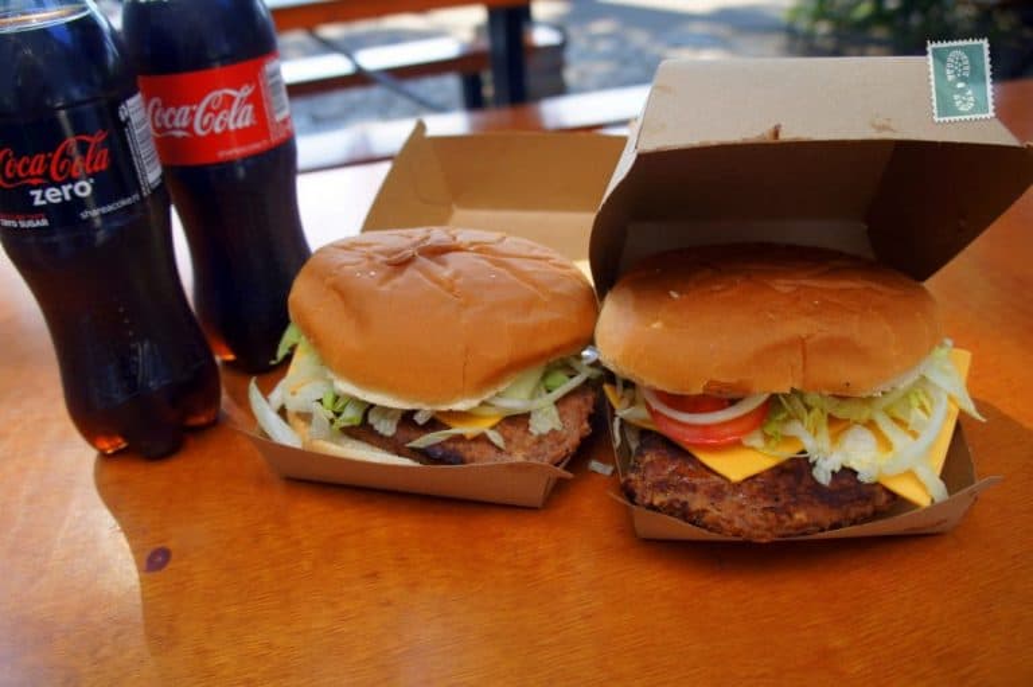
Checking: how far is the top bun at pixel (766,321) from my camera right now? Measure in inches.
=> approx. 14.3 in
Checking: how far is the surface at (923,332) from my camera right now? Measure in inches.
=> approx. 14.5 in
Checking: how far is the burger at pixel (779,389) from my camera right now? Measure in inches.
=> approx. 14.0 in
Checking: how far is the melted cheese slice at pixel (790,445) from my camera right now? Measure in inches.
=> approx. 14.6 in
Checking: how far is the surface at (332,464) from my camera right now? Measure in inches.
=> approx. 15.3 in
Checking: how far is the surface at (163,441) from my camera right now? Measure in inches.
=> approx. 16.7 in
